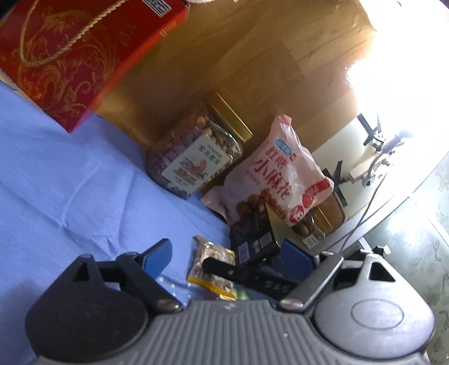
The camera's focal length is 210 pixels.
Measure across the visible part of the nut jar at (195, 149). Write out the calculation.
Real span ≈ 9.9 cm
Edges: (175, 125), (217, 174)
Span in pixels = √((217 − 175)² + (174 − 125)²) = 65 px
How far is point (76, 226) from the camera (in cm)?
13.0
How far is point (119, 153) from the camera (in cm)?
24.8
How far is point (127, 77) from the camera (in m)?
0.269
